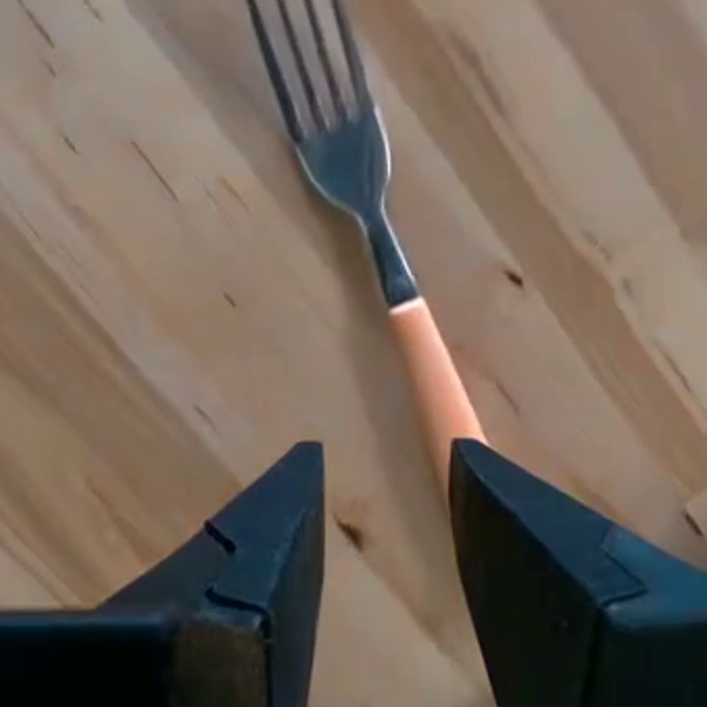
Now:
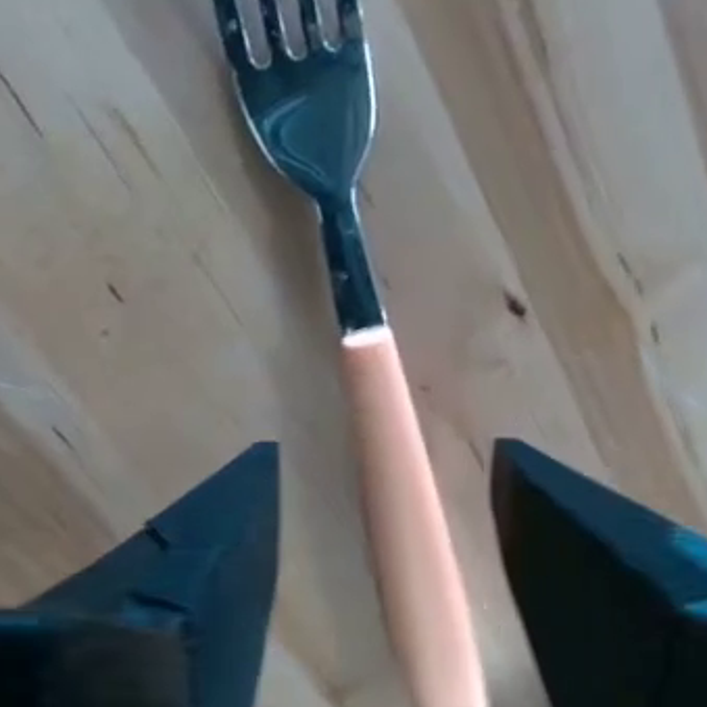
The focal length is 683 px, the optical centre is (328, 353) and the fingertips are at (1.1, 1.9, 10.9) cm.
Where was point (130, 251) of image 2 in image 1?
[237, 272]
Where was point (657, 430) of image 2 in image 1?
[649, 363]
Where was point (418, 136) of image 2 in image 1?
[421, 171]
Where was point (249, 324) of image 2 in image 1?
[323, 311]
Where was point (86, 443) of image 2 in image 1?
[218, 415]
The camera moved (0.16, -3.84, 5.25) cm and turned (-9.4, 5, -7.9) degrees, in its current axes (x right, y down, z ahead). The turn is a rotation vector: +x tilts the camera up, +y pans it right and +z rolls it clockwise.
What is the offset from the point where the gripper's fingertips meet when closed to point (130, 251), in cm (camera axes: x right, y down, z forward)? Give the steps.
In image 1: (237, 272)
Lens distortion: small
Without the rotation = (237, 272) rotated by (9.4, -5, 7.9) degrees = (192, 136)
Disparity in y = 136 - 251 = -115 px
Pixels from centre = 136 - 353 = -217 px
Depth = (focal length * move down - pixels from centre * move ahead) / disparity = (683 * (-3.84) - (-217) * 5.25) / (-115) = (-2622.72 - (-1139.25)) / (-115) = -1483.47 / (-115) = 12.9 cm
Right of the camera = (x - centre x) * depth / focal length = (130 - 328) * 12.9 / 683 = -3.7 cm
Down from the camera = (y - centre y) * depth / focal length = (251 - 353) * 12.9 / 683 = -1.9 cm
Offset = (right, down, depth) - fingertips = (-3.7, -1.9, 12.9) - (1.1, 1.9, 10.9) = (-4.8, -3.8, 2.0) cm
Between the fingers? no
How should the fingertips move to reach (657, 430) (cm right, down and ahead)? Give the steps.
In image 1: (649, 363)
Lens distortion: small
Without the rotation = (649, 363) rotated by (9.4, -5, 7.9) degrees = (584, 291)
Disparity in y = 291 - 430 = -139 px
Pixels from centre = 291 - 353 = -62 px
Depth = (focal length * move down - pixels from centre * move ahead) / disparity = (683 * (-3.84) - (-62) * 5.25) / (-139) = (-2622.72 - (-325.5)) / (-139) = -2297.22 / (-139) = 16.5 cm
Right of the camera = (x - centre x) * depth / focal length = (657 - 328) * 16.5 / 683 = 7.9 cm
Down from the camera = (y - centre y) * depth / focal length = (430 - 353) * 16.5 / 683 = 1.9 cm
Offset = (right, down, depth) - fingertips = (7.9, 1.9, 16.5) - (1.1, 1.9, 10.9) = (6.8, 0.0, 5.6) cm
Between the fingers? no
